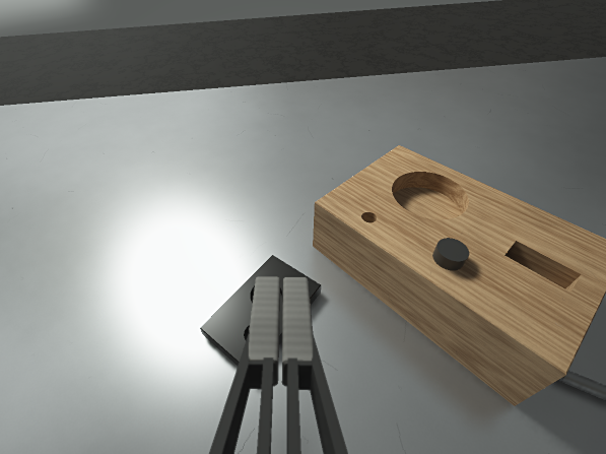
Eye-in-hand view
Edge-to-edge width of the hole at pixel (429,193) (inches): 1.7 inches
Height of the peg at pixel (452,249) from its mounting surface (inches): 0.3 inches
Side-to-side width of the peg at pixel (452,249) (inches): 0.6 inches
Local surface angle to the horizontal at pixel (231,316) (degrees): 0 degrees
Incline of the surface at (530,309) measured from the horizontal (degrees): 0 degrees
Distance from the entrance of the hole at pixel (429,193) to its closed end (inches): 0.5 inches
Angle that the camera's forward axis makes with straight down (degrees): 42 degrees
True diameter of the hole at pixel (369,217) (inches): 0.3 inches
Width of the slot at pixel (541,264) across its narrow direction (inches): 0.5 inches
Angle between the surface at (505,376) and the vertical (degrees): 0 degrees
